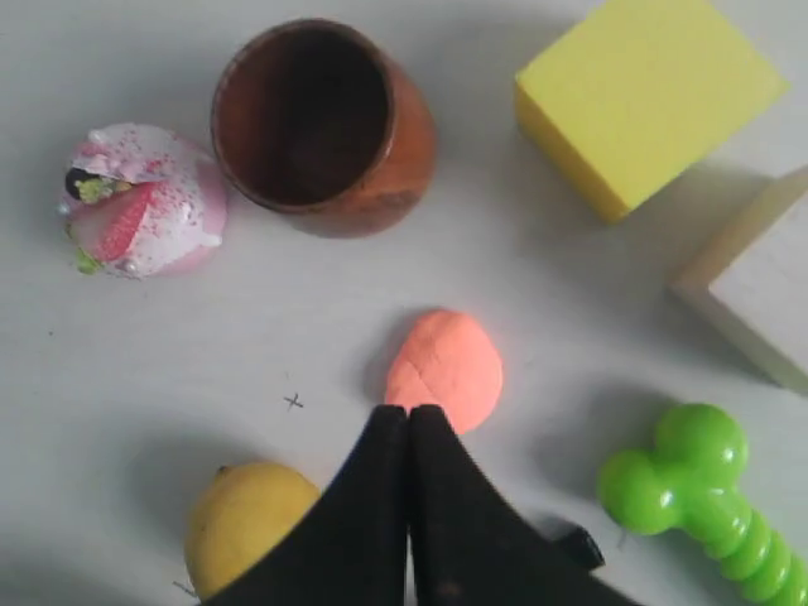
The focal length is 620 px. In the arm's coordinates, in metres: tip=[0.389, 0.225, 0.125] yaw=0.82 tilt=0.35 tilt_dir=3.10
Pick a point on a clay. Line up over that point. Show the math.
Clay: pixel (445, 369)
Spot straight below the gripper: (480, 325)
Error right in the picture ≈ -0.014 m
Error up in the picture ≈ -0.017 m
Picture right, in the arm's axes = (cos(yaw), sin(yaw)) = (cos(0.82), sin(0.82)) = (0.682, 0.731)
Picture up, in the arm's axes = (-sin(yaw), cos(yaw)) = (-0.731, 0.682)
Move = error right × picture right + error up × picture up = -0.014 × (0.682, 0.731) + (-0.017) × (-0.731, 0.682) = (0.003, -0.022) m
New position = tip + move = (0.389, 0.225) + (0.003, -0.022) = (0.392, 0.203) m
Distance to move = √(0.003² + (-0.022)²) = 0.022 m
Lined up already (within 0.02 m)? 0.022 ≥ 0.02, so no
